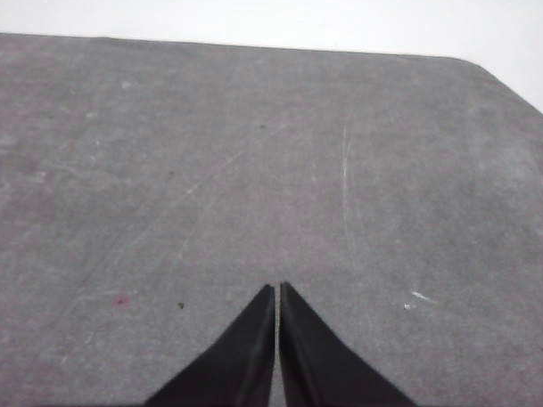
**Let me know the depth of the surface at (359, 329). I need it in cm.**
24.9cm.

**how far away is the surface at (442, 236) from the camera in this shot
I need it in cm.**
32.5cm.

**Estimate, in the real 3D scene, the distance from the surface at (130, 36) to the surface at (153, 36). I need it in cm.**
3.8cm.

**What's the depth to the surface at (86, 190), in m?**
0.340m.

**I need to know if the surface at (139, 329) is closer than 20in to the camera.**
Yep.

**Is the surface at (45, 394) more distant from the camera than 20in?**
Nope.

